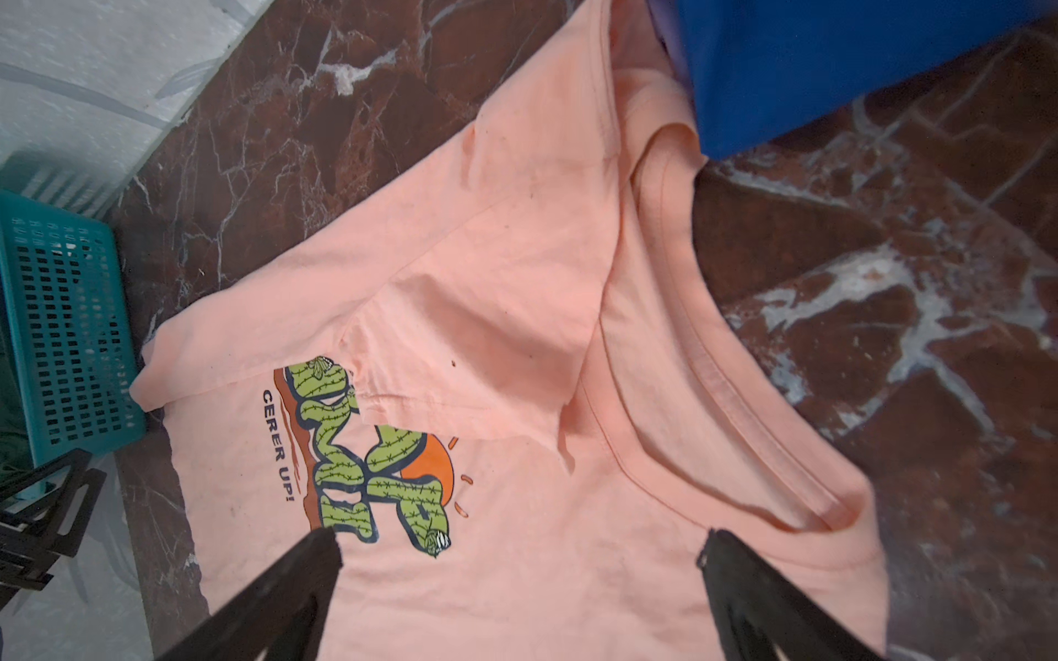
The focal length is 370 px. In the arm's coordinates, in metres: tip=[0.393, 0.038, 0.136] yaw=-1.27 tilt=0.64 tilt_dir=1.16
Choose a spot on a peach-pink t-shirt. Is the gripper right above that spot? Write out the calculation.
Peach-pink t-shirt: at (497, 313)
Spot straight below the gripper: (626, 416)
Offset right in the picture ≈ -0.082 m
Offset up in the picture ≈ 0.054 m
Picture right, in the arm's axes = (cos(yaw), sin(yaw)) = (cos(-1.27), sin(-1.27)) = (0.296, -0.955)
Picture up, in the arm's axes = (-sin(yaw), cos(yaw)) = (0.955, 0.296)
Move = offset right × picture right + offset up × picture up = -0.082 × (0.296, -0.955) + 0.054 × (0.955, 0.296) = (0.027, 0.094) m
Target = tip + move = (0.393, 0.038) + (0.027, 0.094) = (0.420, 0.132) m
Length of the move = √(0.027² + 0.094²) = 0.098 m
Lined up (within 0.02 m)? 0.098 ≥ 0.02, so no
